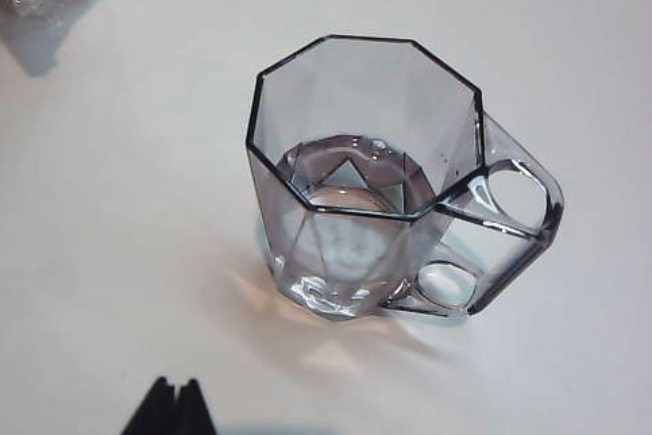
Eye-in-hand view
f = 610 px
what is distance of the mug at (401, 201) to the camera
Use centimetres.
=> 28.2cm
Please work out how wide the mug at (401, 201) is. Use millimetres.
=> 95mm
